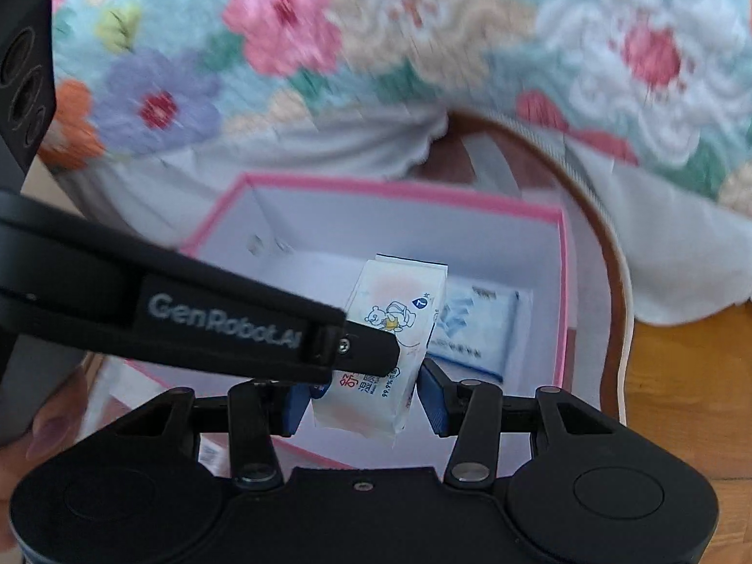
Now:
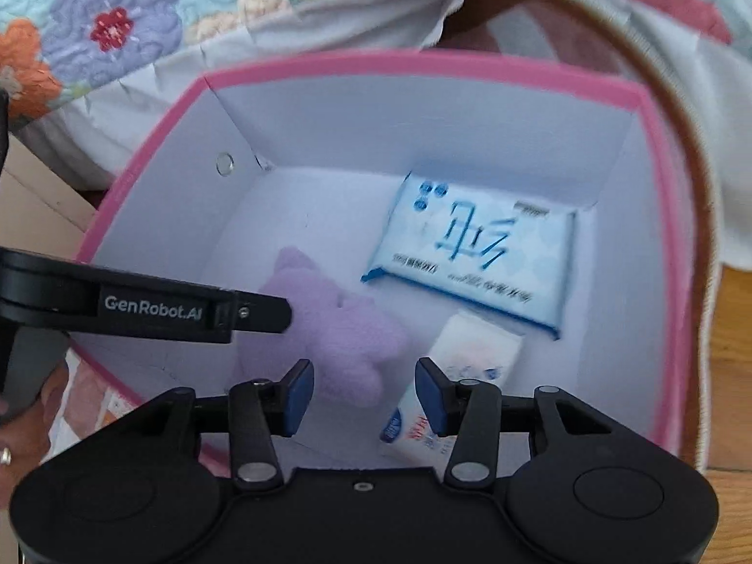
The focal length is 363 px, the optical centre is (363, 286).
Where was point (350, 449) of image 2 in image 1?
[353, 460]
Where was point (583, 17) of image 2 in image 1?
[530, 149]
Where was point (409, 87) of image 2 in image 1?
[401, 206]
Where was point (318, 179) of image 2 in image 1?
[326, 263]
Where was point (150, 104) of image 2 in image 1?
[186, 182]
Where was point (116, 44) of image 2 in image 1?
[159, 123]
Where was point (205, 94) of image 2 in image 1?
[246, 189]
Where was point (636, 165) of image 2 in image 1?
[553, 263]
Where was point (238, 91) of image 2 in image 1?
[272, 191]
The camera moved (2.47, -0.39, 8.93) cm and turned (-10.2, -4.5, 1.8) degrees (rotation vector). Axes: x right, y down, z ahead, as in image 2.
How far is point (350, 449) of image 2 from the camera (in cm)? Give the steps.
Same point in image 1: (353, 460)
Lens distortion: too large to triangulate
Depth by eye ~ 19.1 cm
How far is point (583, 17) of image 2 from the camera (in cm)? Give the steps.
Same point in image 1: (530, 149)
Lens distortion: too large to triangulate
Depth by eye ~ 13.9 cm
